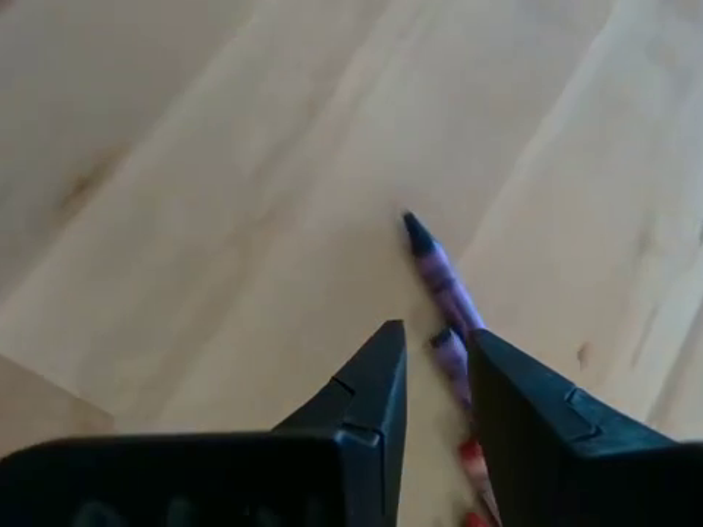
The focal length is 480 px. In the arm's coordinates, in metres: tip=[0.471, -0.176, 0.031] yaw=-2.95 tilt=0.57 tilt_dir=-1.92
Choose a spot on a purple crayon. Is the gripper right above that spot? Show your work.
Purple crayon: at (440, 277)
Going straight down, the gripper lands at: (404, 339)
Offset right in the image ≈ 0.010 m
Offset up in the image ≈ 0.018 m
Image right, in the arm's axes = (cos(yaw), sin(yaw)) = (cos(-2.95), sin(-2.95)) = (-0.982, -0.190)
Image up, in the arm's axes = (-sin(yaw), cos(yaw)) = (0.190, -0.982)
Move = offset right × image right + offset up × image up = 0.010 × (-0.982, -0.190) + 0.018 × (0.190, -0.982) = (-0.006, -0.020) m
Target = tip + move = (0.471, -0.176) + (-0.006, -0.020) = (0.465, -0.196) m
Length of the move = √((-0.006)² + (-0.020)²) = 0.021 m
Lined up (within 0.02 m)? 0.021 ≥ 0.02, so no
